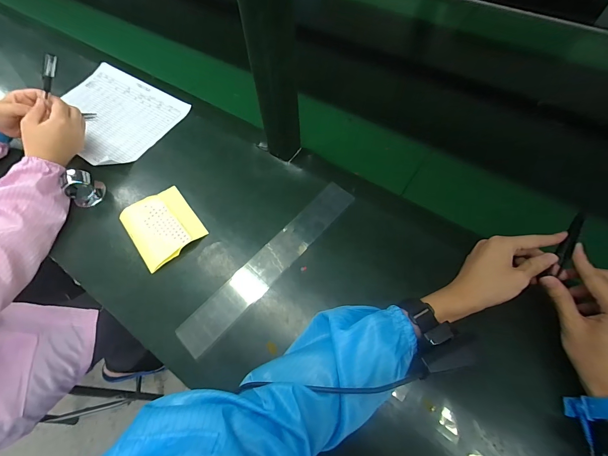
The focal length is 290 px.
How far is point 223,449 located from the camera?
7.77 inches

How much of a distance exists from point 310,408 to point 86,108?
2.380 ft

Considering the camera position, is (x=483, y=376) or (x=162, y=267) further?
(x=162, y=267)

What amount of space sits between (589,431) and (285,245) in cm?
40.8

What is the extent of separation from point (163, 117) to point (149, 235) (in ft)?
0.93

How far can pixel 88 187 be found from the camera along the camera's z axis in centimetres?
48.9

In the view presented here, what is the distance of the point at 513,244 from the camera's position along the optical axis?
34.9cm

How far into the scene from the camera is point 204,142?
54.4cm

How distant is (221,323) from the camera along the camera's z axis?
0.39m

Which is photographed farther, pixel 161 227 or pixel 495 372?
pixel 161 227

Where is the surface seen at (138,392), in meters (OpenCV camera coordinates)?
(-0.512, 0.511, 0.901)

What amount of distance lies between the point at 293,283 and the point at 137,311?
22.1 cm

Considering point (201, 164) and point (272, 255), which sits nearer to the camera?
point (272, 255)

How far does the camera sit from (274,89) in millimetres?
390

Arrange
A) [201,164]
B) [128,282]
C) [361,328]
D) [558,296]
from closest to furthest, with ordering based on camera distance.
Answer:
[361,328], [558,296], [128,282], [201,164]

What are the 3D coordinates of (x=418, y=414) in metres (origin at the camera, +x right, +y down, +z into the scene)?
(0.131, 0.215, 0.335)

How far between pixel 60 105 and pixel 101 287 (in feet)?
1.05

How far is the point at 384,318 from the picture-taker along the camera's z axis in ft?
1.07

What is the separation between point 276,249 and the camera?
0.43 meters

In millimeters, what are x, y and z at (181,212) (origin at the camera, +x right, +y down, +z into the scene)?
(-196, -25, 468)

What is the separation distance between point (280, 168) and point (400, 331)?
320mm

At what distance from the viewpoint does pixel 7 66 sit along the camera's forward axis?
0.72 m

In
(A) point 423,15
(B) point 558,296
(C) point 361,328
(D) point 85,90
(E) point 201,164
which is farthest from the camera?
(A) point 423,15
